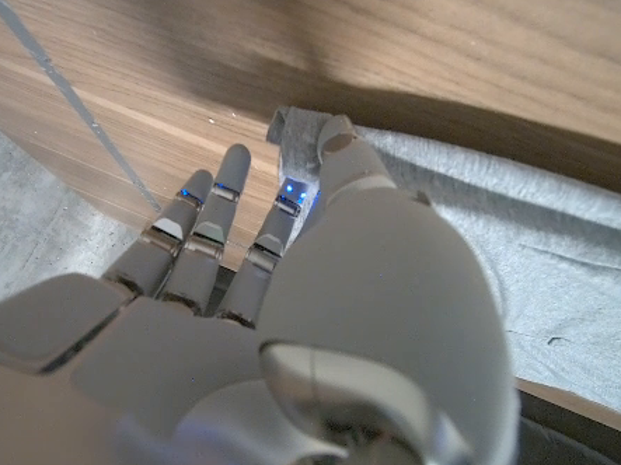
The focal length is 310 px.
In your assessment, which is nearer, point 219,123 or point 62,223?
point 219,123

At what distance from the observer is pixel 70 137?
0.305 metres

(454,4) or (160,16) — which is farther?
(160,16)

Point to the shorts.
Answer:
(543, 262)

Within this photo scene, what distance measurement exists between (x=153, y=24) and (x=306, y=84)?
0.084 meters

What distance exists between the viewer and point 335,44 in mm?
139

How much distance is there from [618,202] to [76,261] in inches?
30.03

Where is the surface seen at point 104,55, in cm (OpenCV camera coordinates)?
(-13.0, -10.3, 17.8)

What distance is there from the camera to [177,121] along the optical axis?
219 millimetres

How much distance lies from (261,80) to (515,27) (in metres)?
0.105

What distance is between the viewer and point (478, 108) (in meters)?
0.151

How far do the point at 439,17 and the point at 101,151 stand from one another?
1.112 feet

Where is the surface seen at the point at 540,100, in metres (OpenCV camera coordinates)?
(0.088, -0.048, 0.142)

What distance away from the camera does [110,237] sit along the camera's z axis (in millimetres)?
668

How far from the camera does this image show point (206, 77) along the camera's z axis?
174 mm

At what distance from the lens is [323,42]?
0.139m

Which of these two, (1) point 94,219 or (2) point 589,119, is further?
(1) point 94,219

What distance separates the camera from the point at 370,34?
132mm
